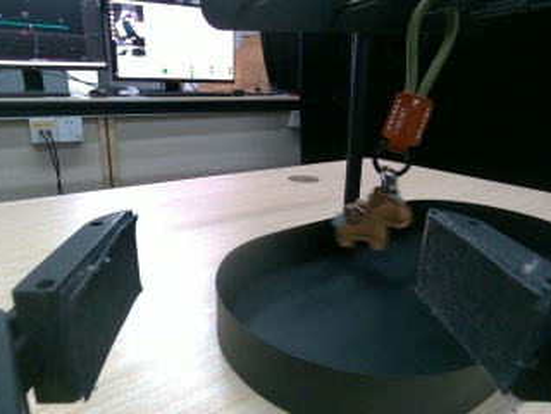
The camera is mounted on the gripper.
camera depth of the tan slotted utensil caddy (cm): not in the image
closer one (point column 310, row 295, point column 400, row 376): point column 400, row 376
farther object (point column 512, row 214 | the thin black upright post): point column 512, row 214
